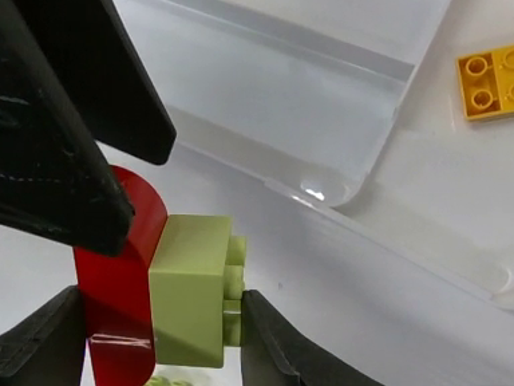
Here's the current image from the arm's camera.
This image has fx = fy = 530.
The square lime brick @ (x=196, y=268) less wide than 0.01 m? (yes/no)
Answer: No.
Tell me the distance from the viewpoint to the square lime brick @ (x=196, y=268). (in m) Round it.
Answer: ~0.13 m.
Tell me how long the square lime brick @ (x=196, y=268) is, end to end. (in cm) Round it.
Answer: ~4 cm.
